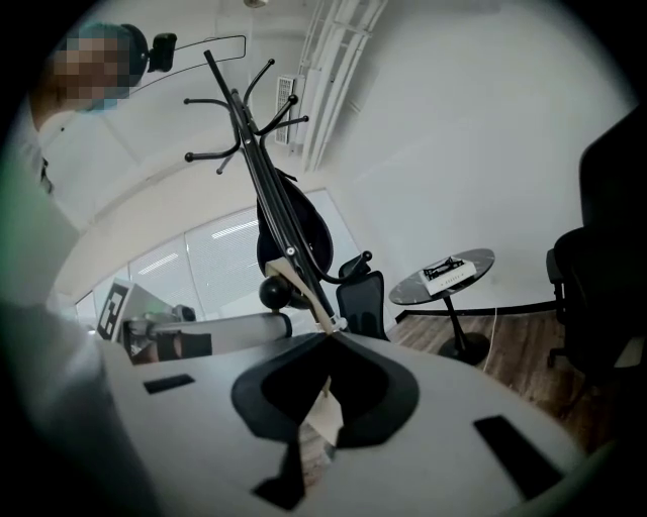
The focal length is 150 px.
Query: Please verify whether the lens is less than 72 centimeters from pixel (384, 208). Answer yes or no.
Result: no
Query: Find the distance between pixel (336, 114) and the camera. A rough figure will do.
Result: 148 centimeters
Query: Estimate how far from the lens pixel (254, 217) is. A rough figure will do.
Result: 189 centimeters
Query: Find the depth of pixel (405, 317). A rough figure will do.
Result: 204 centimeters
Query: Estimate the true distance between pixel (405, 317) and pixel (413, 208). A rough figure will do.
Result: 156 centimeters
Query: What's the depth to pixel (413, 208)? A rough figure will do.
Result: 143 centimeters
